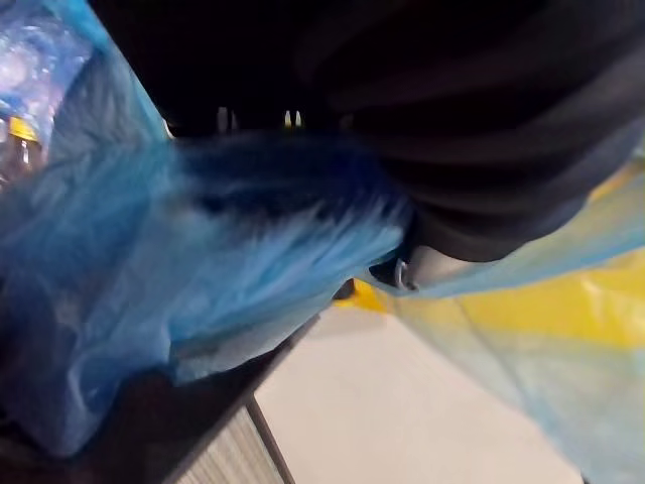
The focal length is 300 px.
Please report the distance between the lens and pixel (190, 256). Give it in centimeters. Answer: 8.2 cm
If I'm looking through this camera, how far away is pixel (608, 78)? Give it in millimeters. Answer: 38 mm
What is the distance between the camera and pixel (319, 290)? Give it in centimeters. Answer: 9.1 cm
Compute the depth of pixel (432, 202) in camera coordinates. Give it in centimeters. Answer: 6.7 cm
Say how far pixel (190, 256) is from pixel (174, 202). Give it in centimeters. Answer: 1.7 cm
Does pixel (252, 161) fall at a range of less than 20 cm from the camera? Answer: yes
